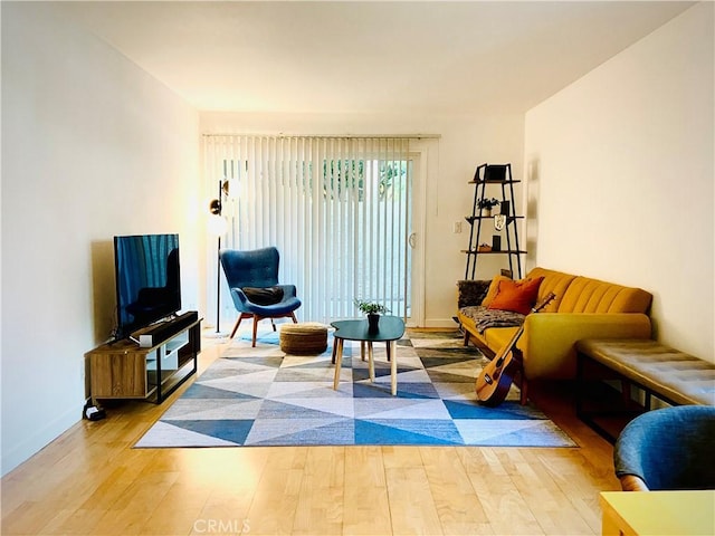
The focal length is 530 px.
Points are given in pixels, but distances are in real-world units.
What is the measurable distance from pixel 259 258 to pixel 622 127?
12.4 feet

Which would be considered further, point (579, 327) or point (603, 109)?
point (603, 109)

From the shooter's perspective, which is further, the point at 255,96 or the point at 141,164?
the point at 255,96

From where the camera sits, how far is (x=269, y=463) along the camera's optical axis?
8.82 ft

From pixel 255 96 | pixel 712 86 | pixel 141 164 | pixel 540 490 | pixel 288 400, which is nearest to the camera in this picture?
pixel 540 490

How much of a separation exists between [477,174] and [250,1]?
355 cm

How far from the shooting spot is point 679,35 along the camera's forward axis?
3180 millimetres

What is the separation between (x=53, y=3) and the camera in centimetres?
300

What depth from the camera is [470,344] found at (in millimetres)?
5434

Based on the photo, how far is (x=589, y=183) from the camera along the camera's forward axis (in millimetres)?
4426

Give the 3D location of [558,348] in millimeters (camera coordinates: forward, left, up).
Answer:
(3359, -1280, -517)

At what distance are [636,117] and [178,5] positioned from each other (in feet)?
10.1

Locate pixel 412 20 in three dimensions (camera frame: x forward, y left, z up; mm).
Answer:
(3260, -342, 1533)

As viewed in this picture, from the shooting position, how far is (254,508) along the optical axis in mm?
2256

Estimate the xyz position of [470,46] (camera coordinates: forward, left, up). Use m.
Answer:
(3.73, -0.80, 1.57)

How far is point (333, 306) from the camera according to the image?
20.6 feet

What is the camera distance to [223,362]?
4695mm

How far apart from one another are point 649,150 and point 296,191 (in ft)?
12.3

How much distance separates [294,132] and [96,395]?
3.79 meters

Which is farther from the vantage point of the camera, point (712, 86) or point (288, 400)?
point (288, 400)

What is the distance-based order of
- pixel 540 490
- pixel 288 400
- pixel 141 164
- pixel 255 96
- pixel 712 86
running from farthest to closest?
pixel 255 96 > pixel 141 164 > pixel 288 400 > pixel 712 86 > pixel 540 490

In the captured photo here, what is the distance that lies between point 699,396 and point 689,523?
170 cm

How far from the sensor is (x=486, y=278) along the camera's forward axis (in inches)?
246
